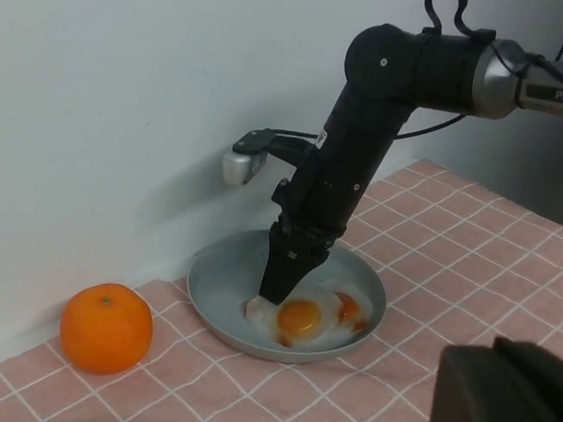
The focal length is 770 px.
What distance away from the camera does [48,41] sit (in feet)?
1.753

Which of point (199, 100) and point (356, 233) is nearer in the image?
point (199, 100)

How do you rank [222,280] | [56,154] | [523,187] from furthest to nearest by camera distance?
[523,187] → [222,280] → [56,154]

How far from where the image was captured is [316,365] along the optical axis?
68.3 centimetres

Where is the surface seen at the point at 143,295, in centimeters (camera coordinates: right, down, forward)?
(-13.3, 8.1, 73.8)

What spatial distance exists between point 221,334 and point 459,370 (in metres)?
0.573

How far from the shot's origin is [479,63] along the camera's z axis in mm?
547

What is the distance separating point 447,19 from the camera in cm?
89.3

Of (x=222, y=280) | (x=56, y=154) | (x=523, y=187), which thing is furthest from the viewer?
(x=523, y=187)

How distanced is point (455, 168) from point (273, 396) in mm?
549

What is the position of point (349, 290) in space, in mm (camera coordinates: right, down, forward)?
(64, 75, 748)

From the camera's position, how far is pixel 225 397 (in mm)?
638

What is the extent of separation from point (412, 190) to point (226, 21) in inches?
15.57

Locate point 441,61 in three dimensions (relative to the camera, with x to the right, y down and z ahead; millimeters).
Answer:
(111, -105, 560)

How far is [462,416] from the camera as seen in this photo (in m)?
0.105

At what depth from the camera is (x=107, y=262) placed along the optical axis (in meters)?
0.688

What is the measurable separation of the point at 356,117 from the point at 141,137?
17.9 cm

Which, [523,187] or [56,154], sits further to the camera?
[523,187]

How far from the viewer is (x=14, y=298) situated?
2.054 feet

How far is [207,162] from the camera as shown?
71.8 cm

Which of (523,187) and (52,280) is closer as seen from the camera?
(52,280)

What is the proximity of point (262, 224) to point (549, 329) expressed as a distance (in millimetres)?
292

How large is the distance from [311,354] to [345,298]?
93 millimetres
